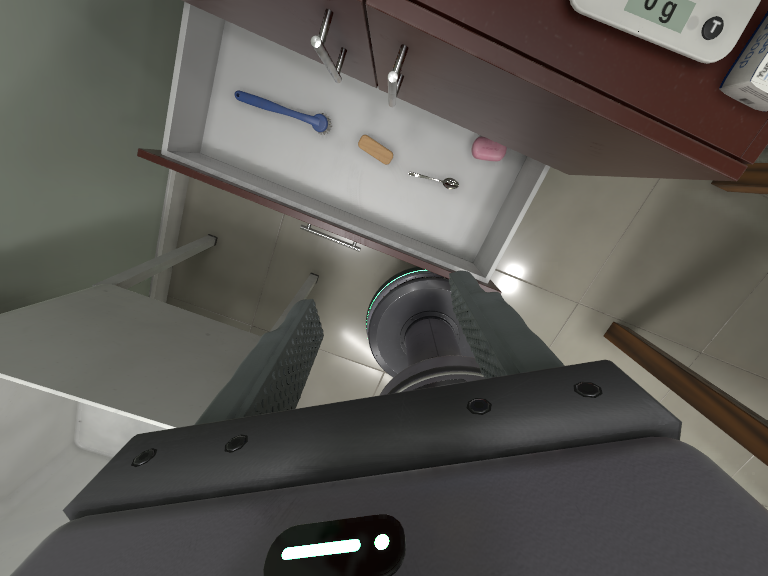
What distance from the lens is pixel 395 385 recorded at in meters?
0.669

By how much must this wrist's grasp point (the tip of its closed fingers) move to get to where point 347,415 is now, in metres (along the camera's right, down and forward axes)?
(-0.008, 0.017, -0.115)

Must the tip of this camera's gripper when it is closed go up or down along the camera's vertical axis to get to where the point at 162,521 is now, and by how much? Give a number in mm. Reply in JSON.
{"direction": "down", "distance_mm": 28}

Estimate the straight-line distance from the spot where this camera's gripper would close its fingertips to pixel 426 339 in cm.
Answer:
77.8

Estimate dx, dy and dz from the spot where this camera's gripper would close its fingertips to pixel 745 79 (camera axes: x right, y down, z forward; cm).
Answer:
(34.2, -20.7, 12.9)

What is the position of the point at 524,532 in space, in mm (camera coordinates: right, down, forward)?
(18, 31, 42)

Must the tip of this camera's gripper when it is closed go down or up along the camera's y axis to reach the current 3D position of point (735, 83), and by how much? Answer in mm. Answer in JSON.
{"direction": "up", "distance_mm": 208}

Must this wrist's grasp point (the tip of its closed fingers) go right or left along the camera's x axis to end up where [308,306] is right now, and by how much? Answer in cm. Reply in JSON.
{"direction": "left", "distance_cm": 4.0}

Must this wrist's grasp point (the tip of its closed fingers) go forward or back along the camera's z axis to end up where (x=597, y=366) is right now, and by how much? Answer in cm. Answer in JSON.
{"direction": "back", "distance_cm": 11.6}

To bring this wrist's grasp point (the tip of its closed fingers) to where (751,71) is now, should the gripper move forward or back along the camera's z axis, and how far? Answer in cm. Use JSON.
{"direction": "forward", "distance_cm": 12.5}

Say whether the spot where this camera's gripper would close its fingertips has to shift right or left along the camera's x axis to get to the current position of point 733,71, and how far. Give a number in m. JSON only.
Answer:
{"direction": "right", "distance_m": 0.346}

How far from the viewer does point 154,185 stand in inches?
41.73

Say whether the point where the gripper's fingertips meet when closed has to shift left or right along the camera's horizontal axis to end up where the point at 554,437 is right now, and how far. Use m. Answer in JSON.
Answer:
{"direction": "right", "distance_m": 0.028}

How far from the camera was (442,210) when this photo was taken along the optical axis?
3.042ft

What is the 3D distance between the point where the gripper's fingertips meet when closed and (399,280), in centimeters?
91.3

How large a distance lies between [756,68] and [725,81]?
27 mm

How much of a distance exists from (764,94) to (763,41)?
47 mm

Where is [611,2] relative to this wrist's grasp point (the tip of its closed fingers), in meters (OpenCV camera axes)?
(0.208, -0.271, 0.119)

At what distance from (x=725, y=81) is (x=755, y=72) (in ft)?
0.090

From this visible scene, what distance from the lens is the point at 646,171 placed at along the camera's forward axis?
47.3 centimetres
